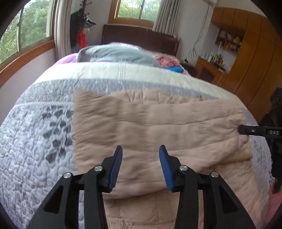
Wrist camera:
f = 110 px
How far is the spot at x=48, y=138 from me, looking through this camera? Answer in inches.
Roughly 6.9 in.
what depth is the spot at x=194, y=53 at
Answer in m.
Roughly 2.172 m.
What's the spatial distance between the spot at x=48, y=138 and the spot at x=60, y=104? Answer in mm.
Roughly 114 mm.
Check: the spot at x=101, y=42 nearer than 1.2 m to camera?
No.
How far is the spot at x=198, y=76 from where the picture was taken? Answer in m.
Roughly 2.350 m.
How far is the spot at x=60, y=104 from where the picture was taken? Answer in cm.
Roughly 24.5 cm.
